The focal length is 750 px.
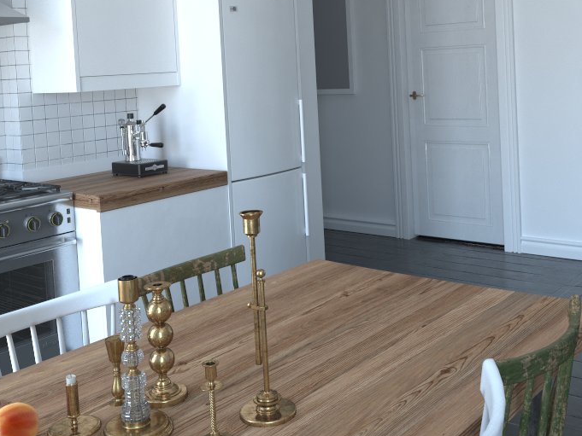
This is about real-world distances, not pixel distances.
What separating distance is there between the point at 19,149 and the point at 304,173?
1.53m

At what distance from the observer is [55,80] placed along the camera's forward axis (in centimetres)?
366

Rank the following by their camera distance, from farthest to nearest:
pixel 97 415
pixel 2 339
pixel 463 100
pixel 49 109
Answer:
pixel 463 100, pixel 49 109, pixel 2 339, pixel 97 415

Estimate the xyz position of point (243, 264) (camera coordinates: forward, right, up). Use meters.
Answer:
(4.08, -0.25, -0.24)

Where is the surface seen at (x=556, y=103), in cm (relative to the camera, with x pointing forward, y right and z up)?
(498, 180, 76)

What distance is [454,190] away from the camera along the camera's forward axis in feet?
18.7

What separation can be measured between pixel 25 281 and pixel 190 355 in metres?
1.68

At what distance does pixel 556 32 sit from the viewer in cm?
487

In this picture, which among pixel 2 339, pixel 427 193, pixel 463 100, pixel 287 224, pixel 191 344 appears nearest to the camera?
pixel 191 344

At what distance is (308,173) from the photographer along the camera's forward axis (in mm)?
4546

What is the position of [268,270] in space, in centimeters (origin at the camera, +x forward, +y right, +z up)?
(421, -12, -28)

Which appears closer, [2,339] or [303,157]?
[2,339]

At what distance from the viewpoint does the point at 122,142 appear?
394 centimetres

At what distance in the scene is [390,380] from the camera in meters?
1.71

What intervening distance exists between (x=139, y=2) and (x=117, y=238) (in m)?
1.22

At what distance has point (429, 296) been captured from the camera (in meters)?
2.26

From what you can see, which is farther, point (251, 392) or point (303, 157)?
point (303, 157)

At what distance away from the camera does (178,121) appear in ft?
13.5

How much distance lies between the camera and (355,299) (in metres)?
2.27

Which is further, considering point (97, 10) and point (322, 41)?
point (322, 41)

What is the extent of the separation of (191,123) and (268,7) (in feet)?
2.50

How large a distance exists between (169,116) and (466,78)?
239 centimetres

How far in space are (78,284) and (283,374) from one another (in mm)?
2001
